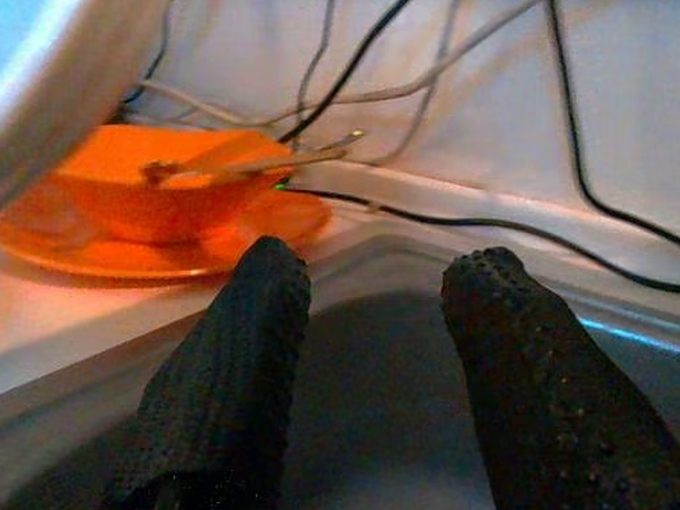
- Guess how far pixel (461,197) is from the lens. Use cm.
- approx. 45.3 cm
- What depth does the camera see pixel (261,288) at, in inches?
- approx. 3.2 in
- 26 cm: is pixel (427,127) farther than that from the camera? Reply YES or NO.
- YES
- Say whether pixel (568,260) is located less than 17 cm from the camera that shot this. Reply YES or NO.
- NO
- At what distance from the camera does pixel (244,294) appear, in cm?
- approx. 8.1 cm
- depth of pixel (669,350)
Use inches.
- approx. 12.2 in
